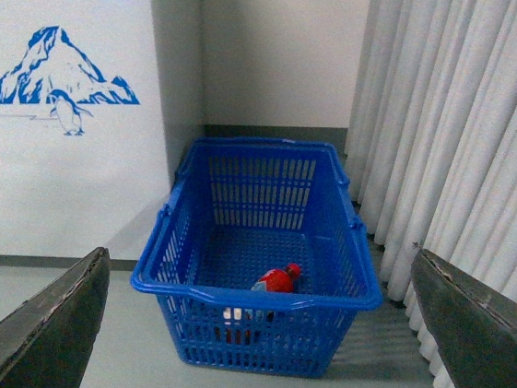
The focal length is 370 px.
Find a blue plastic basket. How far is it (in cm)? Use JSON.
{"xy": [261, 185], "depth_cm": 91.5}
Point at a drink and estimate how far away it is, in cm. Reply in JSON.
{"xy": [276, 279], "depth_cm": 75.4}
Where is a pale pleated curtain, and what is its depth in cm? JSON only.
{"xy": [449, 120], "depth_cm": 55.6}
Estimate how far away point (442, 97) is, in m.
0.577
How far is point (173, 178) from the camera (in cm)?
70.9
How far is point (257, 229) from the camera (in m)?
0.959
